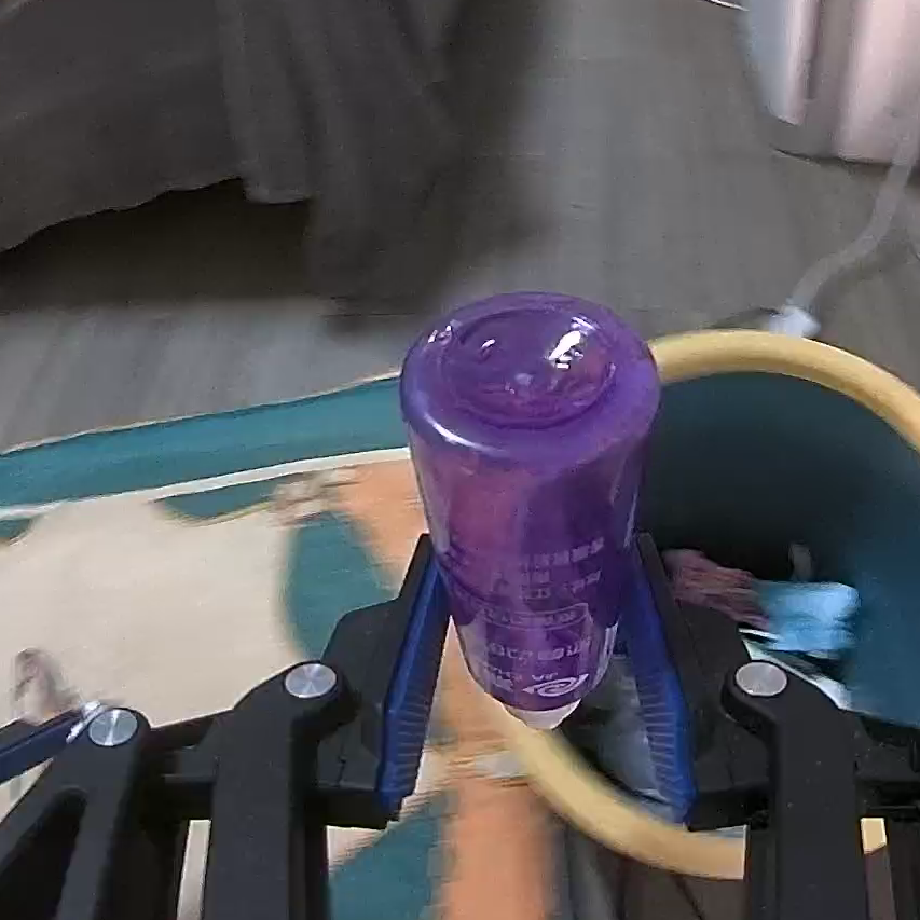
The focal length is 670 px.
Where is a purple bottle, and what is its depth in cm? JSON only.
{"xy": [530, 399], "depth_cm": 8.2}
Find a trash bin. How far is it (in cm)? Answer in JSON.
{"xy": [781, 443], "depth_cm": 36.2}
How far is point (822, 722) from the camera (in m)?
0.069
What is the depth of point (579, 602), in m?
0.098
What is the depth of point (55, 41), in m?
0.544
